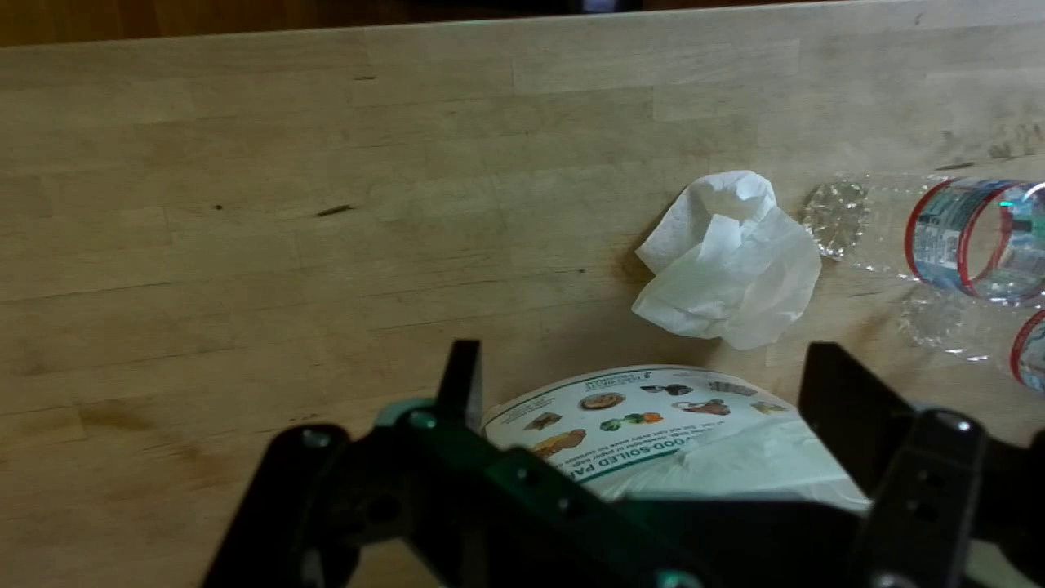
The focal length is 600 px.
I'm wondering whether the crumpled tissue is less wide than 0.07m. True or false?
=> false
